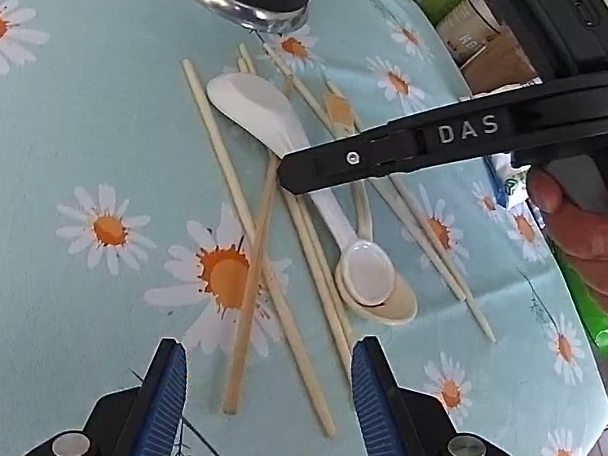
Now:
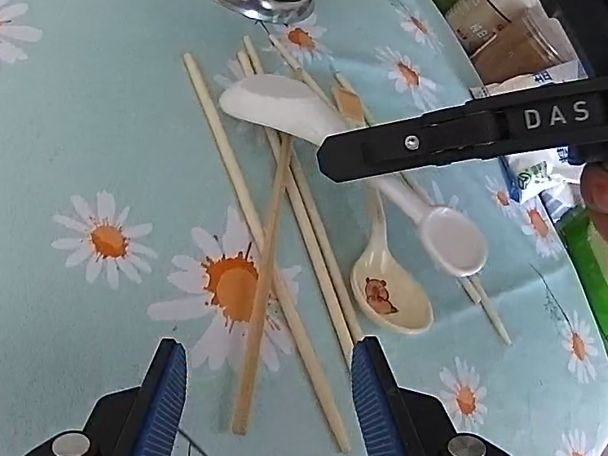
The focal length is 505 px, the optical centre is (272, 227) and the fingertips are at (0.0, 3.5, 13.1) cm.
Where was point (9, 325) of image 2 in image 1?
[14, 305]
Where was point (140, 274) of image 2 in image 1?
[138, 261]
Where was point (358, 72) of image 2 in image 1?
[348, 81]
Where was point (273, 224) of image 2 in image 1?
[264, 219]
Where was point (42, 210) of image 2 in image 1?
[46, 204]
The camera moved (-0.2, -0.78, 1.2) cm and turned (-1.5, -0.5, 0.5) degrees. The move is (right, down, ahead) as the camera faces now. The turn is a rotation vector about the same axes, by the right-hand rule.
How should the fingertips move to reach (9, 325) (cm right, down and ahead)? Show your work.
In image 1: (14, 305)
Lens distortion: significant, but it mostly cancels in the depth
Corrected for the turn = (14, 305) rotated by (1.5, 0.5, -0.5) degrees = (21, 293)
Shift in y = 293 - 325 = -32 px
Pixels from centre = 293 - 227 = 66 px
Depth = (focal length · move down - pixels from centre · move ahead) / shift = (505 · (-0.78) - 66 · 1.2) / (-32) = (-393.9 - 79.2) / (-32) = -473.1 / (-32) = 14.8 cm
Right of the camera ≈ -8.7 cm
Down from the camera ≈ 3.2 cm
Offset = (right, down, depth) - fingertips = (-8.7, 3.2, 14.8) - (0.0, 3.5, 13.1) = (-8.7, -0.3, 1.7) cm
Between the fingers? no
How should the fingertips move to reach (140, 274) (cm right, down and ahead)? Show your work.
In image 1: (138, 261)
Lens distortion: small
Corrected for the turn = (138, 261) rotated by (1.5, 0.5, -0.5) degrees = (143, 249)
Shift in y = 249 - 274 = -25 px
Pixels from centre = 249 - 227 = 22 px
Depth = (focal length · move down - pixels from centre · move ahead) / shift = (505 · (-0.78) - 22 · 1.2) / (-25) = (-393.9 - 26.4) / (-25) = -420.3 / (-25) = 16.8 cm
Right of the camera = (x - centre x) · depth / focal length = (140 - 272) · 16.8 / 505 = -4.4 cm
Down from the camera = (y - centre y) · depth / focal length = (274 - 227) · 16.8 / 505 = 1.6 cm
Offset = (right, down, depth) - fingertips = (-4.4, 1.6, 16.8) - (0.0, 3.5, 13.1) = (-4.4, -1.9, 3.7) cm
Between the fingers? no
